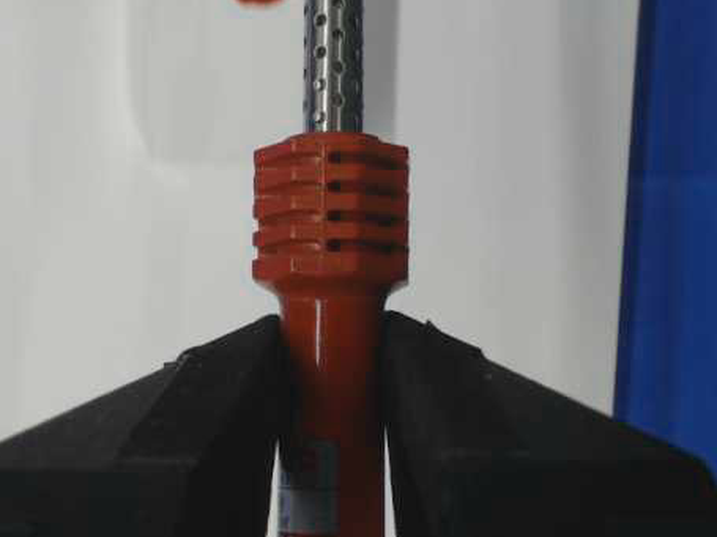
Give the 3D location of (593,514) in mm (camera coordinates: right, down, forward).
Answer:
(18, 19, 78)

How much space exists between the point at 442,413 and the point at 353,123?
67 millimetres

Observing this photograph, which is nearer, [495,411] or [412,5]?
[495,411]

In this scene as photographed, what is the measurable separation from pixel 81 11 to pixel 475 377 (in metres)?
0.197

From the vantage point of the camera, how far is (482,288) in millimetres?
304

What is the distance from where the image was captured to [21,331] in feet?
0.936

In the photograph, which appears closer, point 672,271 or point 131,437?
point 131,437

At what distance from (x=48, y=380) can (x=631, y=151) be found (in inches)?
7.13

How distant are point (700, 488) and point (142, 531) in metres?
0.043

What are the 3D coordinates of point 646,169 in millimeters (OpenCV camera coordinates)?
(85, -29, 304)

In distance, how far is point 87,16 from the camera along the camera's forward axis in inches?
10.69

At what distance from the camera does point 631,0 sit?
0.294m

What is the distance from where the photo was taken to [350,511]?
14.9cm

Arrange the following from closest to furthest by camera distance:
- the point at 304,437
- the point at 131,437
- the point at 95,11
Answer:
the point at 131,437 → the point at 304,437 → the point at 95,11

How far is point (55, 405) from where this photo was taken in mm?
291

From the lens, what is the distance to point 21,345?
0.286 meters

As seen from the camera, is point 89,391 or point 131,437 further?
point 89,391

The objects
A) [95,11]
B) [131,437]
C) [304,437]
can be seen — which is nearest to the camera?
[131,437]

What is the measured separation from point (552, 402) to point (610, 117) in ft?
0.694

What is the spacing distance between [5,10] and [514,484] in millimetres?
231

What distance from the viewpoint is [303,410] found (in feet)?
0.494

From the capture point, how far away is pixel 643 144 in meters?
0.302

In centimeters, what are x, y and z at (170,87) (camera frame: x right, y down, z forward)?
(-5.1, -4.9, 27.8)
